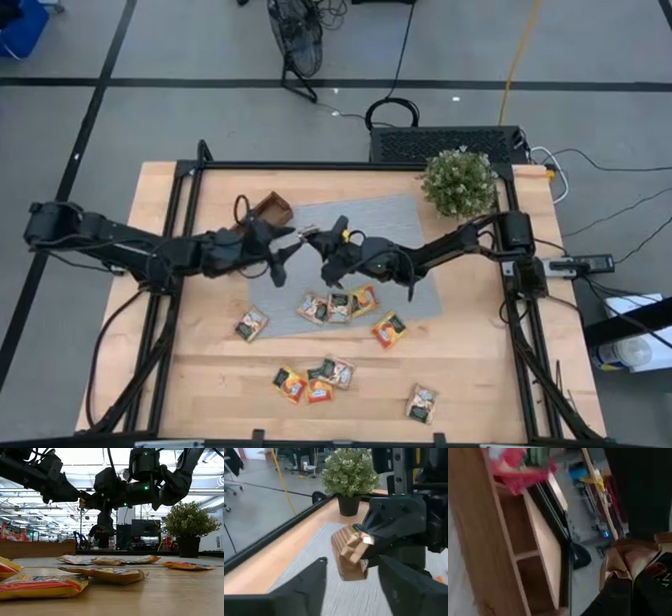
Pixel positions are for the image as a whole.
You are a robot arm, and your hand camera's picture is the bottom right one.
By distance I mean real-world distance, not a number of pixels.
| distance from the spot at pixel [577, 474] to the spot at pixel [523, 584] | 145 inches |
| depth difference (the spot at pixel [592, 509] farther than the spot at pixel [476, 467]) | 154 inches |
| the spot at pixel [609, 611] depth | 3 inches |
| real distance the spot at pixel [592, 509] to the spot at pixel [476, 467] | 157 inches |
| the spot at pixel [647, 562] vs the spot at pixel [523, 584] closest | the spot at pixel [647, 562] |
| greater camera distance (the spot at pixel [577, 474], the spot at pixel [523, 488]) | the spot at pixel [577, 474] |
